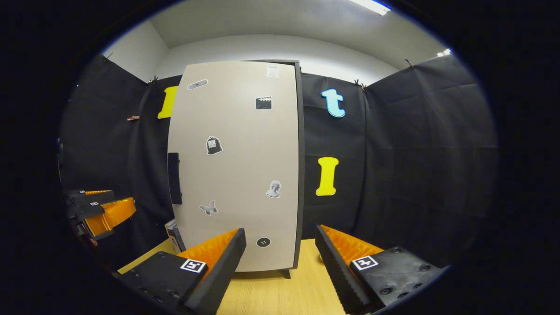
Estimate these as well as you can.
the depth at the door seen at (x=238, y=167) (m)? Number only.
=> 0.289
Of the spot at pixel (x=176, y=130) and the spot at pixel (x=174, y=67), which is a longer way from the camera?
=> spot at pixel (x=174, y=67)
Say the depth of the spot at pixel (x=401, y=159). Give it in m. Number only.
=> 0.610
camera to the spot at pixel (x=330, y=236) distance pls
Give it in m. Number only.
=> 0.112
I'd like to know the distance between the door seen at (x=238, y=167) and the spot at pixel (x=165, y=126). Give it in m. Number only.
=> 0.806
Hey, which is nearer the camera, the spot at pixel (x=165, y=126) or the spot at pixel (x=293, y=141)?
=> spot at pixel (x=293, y=141)
